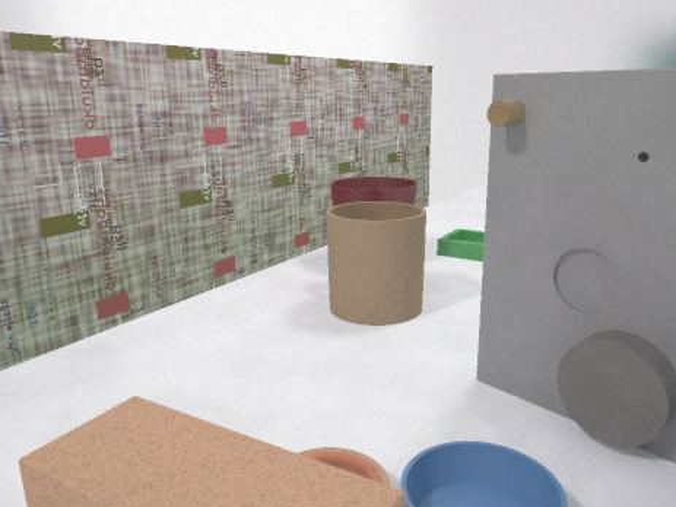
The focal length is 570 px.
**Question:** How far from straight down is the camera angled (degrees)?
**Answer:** 74°.

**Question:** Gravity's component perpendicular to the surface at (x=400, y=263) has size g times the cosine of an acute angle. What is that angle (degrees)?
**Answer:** 89°.

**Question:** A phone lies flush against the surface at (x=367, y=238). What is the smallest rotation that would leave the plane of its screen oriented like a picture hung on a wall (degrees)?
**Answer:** 0°.

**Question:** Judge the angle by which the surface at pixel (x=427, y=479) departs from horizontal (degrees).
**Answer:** 70°.

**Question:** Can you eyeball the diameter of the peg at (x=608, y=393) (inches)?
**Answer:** 2 inches.

